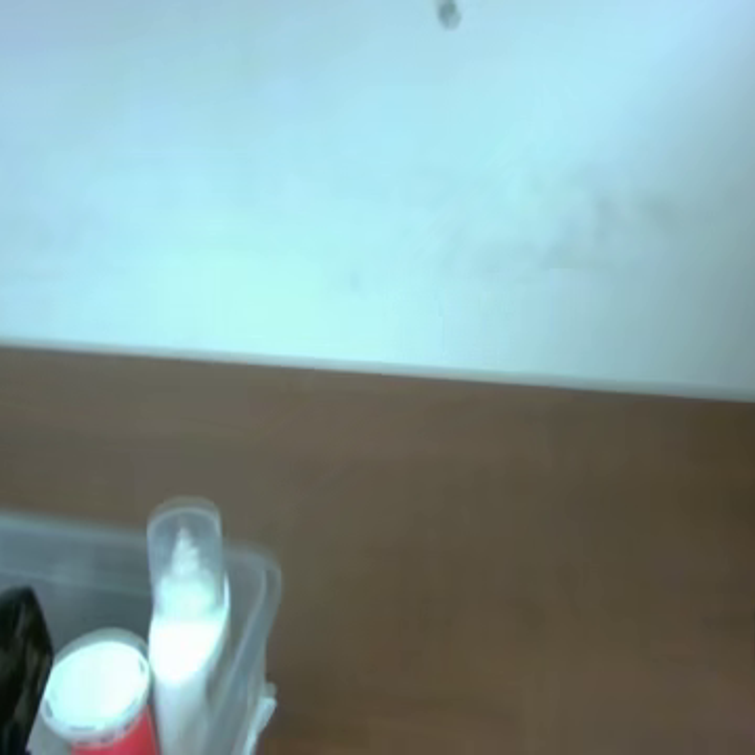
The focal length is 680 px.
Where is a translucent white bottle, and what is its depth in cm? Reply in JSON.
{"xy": [187, 628], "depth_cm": 26.7}
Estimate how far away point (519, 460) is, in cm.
56.2
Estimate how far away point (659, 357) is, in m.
0.662
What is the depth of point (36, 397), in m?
0.620
